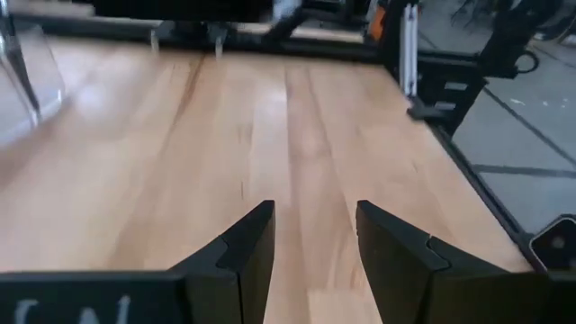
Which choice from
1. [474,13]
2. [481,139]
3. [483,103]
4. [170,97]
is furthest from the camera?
[474,13]

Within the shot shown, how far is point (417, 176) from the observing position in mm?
323

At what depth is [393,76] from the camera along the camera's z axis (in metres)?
0.530

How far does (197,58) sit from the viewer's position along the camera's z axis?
0.490 meters

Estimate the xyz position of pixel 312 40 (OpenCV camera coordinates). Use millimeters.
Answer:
(43, -241, 563)

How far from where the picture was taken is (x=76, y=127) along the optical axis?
0.319 meters

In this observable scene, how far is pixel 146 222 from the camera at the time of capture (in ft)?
0.779

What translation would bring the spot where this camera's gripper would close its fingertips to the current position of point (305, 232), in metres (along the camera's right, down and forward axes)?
(0.003, 0.039, 0.140)

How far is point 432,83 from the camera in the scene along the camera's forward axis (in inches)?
22.44

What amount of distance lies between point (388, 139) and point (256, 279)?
1.087ft

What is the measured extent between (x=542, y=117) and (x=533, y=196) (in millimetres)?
1155

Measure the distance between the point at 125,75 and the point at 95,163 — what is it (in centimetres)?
19.5

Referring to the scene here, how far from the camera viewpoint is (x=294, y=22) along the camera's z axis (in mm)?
516

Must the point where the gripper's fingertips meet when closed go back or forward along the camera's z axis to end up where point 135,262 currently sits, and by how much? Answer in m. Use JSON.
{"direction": "forward", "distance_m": 0.102}

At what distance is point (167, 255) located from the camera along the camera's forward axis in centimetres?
21.8

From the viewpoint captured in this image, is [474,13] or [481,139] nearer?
[481,139]

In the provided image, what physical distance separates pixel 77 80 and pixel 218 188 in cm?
28.6

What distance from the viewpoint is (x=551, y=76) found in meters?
3.071

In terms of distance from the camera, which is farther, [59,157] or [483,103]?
[483,103]

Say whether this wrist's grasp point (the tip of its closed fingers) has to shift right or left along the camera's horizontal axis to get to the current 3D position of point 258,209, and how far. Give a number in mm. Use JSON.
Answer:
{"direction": "left", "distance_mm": 20}

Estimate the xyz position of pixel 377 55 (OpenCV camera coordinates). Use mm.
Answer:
(164, -206, 547)

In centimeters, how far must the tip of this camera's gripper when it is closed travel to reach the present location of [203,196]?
18.0

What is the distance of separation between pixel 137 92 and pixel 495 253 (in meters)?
0.443

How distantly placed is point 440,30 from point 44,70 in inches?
151.54

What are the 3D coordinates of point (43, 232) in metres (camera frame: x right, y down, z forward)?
(-0.188, 0.052, 0.220)

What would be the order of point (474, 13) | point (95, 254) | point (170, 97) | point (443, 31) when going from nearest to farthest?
point (95, 254) → point (170, 97) → point (443, 31) → point (474, 13)

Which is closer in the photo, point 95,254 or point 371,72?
point 95,254
